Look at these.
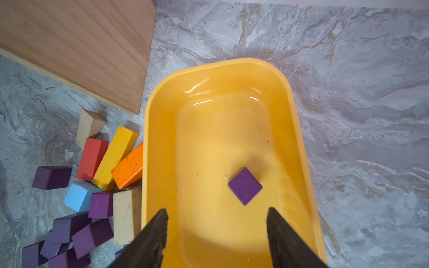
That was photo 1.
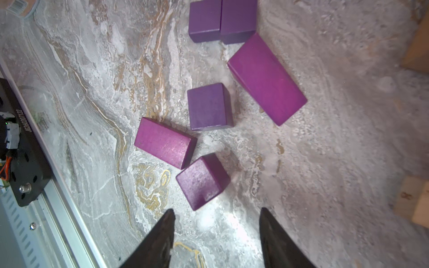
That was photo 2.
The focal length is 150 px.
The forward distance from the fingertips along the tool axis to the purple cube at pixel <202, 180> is 0.024m.
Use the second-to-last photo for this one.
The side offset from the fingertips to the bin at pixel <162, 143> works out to 0.067m left.
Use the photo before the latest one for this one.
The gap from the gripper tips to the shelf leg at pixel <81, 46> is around 0.208m.
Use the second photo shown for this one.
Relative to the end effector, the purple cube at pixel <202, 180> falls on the left.
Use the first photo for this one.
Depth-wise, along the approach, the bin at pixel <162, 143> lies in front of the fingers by 0.100m.
